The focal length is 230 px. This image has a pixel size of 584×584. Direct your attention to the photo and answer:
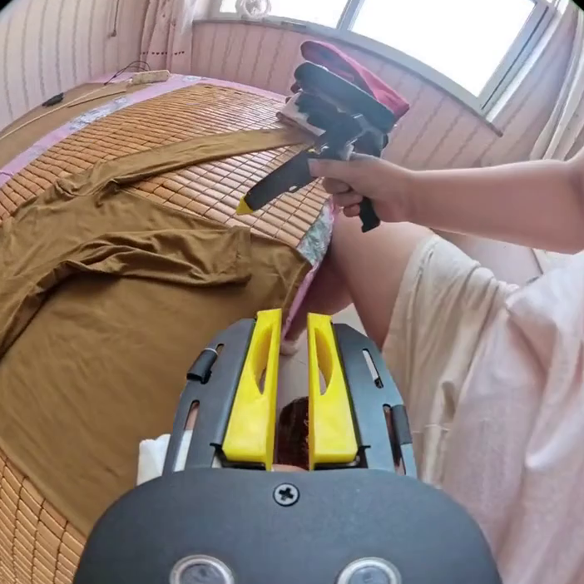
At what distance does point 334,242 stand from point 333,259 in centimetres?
3.5

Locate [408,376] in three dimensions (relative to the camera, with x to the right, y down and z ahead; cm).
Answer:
(13.8, 9.8, 24.6)

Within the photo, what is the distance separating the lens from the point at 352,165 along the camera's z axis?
0.755ft

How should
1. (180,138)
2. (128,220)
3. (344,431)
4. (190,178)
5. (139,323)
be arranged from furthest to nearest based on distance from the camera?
1. (180,138)
2. (190,178)
3. (128,220)
4. (139,323)
5. (344,431)

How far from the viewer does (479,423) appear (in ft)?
0.438

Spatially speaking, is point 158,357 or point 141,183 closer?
point 158,357

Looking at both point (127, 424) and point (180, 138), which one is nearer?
point (127, 424)

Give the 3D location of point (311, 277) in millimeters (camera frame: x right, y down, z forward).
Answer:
(34, -26, 410)

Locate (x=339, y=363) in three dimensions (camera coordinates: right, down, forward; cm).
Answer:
(1.9, 2.8, 8.8)

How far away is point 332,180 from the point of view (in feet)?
0.827

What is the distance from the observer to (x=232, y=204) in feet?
1.303

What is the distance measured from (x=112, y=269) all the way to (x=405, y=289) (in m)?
0.402

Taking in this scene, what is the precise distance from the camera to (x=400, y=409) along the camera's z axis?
0.068m

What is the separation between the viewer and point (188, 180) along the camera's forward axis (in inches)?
16.05

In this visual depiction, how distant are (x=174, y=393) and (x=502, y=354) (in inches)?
13.22

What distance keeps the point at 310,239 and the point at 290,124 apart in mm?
524

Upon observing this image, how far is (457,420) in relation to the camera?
0.152 meters

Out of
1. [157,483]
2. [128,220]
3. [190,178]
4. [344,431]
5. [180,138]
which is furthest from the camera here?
[180,138]

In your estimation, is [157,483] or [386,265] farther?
[386,265]

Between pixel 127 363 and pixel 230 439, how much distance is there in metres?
0.240

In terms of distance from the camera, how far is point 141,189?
371 millimetres

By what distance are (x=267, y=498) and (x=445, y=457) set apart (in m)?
0.195

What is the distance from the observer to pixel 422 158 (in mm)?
1241
